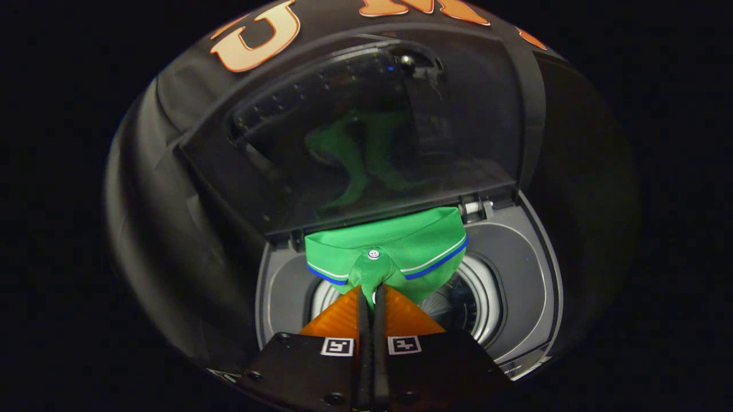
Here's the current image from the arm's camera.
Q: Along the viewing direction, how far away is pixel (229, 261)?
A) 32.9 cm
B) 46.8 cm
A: B
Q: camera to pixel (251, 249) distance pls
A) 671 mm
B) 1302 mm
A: A
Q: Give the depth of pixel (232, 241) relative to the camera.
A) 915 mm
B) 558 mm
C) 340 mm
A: B
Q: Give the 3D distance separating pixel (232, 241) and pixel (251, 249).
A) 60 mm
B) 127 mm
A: B
